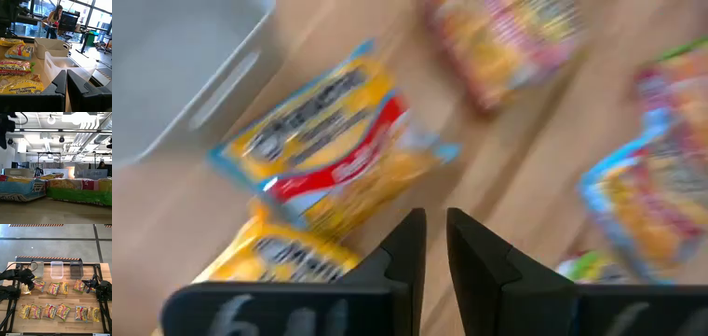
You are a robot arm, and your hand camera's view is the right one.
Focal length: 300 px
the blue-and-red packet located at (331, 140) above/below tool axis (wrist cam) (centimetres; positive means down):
-0.3
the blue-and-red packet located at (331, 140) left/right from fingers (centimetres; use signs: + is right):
-6.7
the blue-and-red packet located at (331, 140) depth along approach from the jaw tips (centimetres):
10.8
